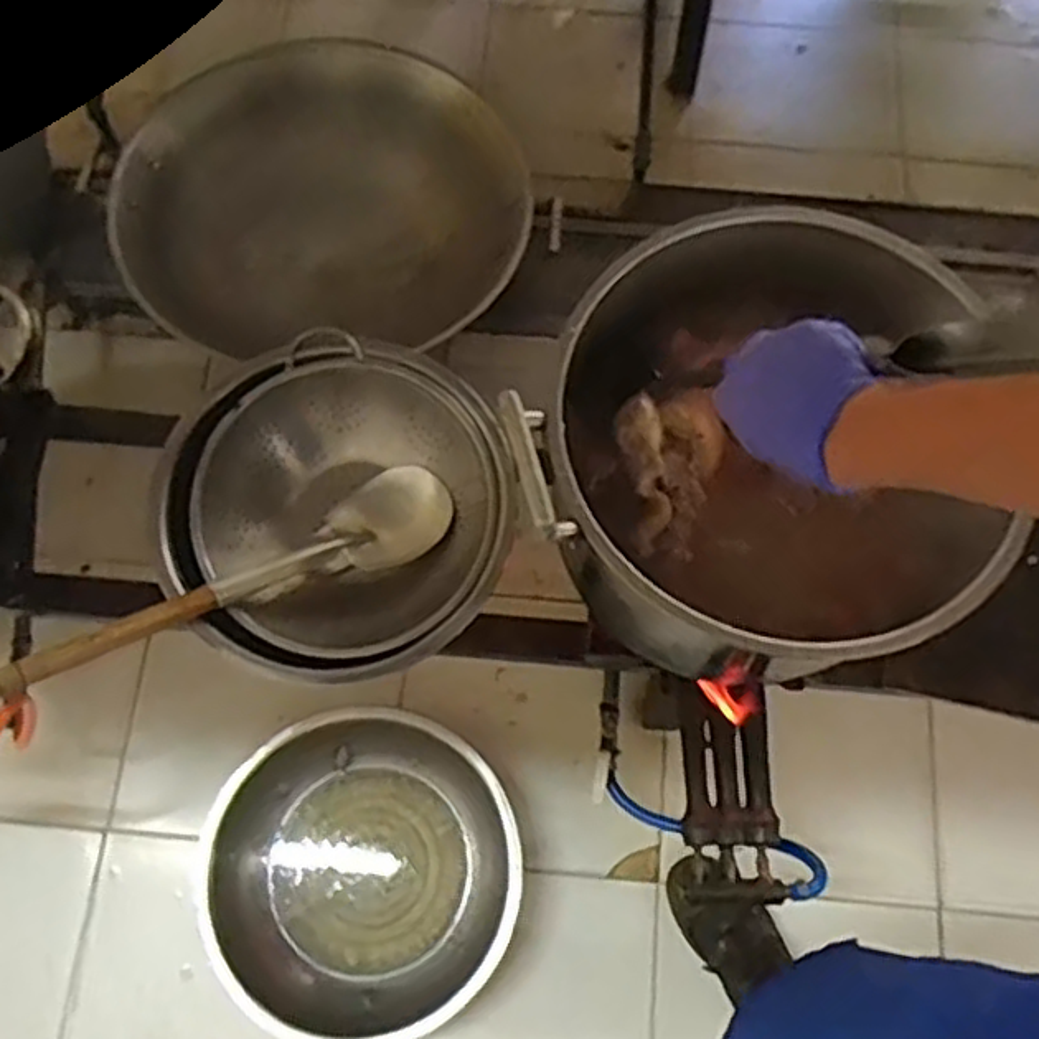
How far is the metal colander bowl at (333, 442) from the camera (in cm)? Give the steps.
Endpoints: (154, 506), (519, 506)
Physical span: about 42.6 cm
Apparent span = 519 - 154 = 365 px
Focal length: about 950 px
Depth = focal length * physical span / apparent span = 950 * 42.6 / 365 = 110.9 cm
